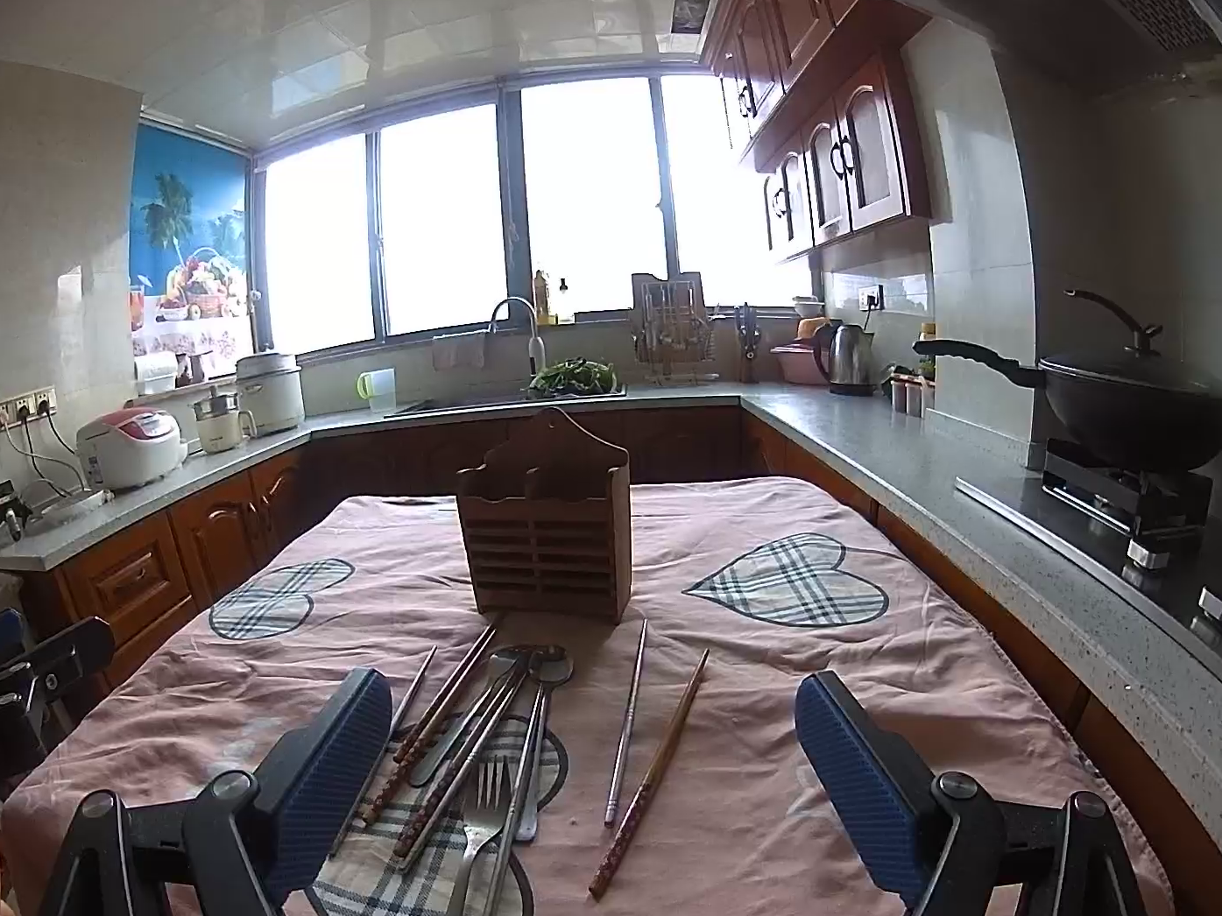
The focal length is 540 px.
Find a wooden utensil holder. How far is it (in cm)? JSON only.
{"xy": [546, 509], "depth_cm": 46.0}
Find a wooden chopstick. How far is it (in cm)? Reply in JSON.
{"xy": [644, 797], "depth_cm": 27.9}
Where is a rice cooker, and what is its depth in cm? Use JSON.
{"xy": [269, 378], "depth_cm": 165.5}
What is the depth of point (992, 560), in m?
0.395
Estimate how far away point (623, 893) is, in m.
0.220
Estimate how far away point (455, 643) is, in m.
0.459
